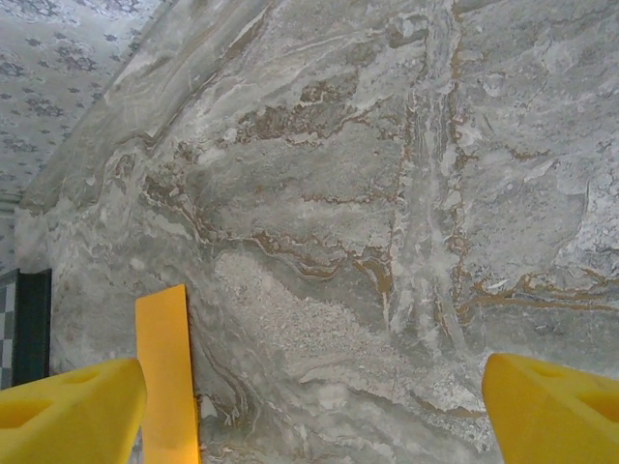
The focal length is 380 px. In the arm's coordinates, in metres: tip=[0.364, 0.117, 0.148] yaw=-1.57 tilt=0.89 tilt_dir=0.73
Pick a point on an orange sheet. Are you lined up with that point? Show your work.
Orange sheet: pixel (162, 326)
Spot straight below the gripper: (476, 333)
Error right in the image ~ -0.294 m
Error up in the image ~ -0.005 m
Image right, in the arm's axes = (cos(yaw), sin(yaw)) = (cos(-1.57), sin(-1.57)) = (0.001, -1.000)
Image up, in the arm's axes = (-sin(yaw), cos(yaw)) = (1.000, 0.001)
Move = error right * image right + error up * image up = -0.294 * (0.001, -1.000) + (-0.005) * (1.000, 0.001) = (-0.005, 0.294) m
Goal = tip + move = (0.364, 0.117) + (-0.005, 0.294) = (0.359, 0.411) m
Distance to move = sqrt((-0.005)**2 + 0.294**2) = 0.294 m
Lined up (within 0.02 m)? 0.294 >= 0.02, so no
